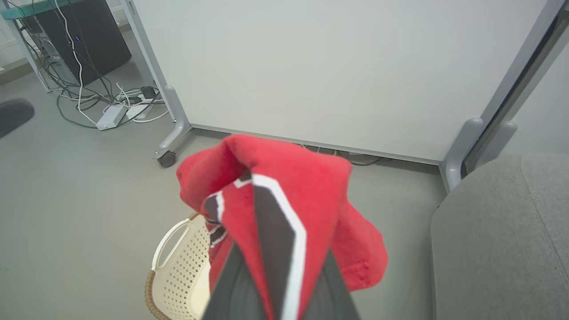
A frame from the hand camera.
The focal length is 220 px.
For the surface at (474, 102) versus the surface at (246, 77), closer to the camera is the surface at (474, 102).
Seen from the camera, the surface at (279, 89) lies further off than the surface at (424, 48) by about 7.2 inches.
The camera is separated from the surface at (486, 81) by 18.5 inches.
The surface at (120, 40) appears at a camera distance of 62.3 inches.
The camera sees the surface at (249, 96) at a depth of 27.6 inches.
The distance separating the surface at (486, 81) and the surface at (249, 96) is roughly 24.2 inches.
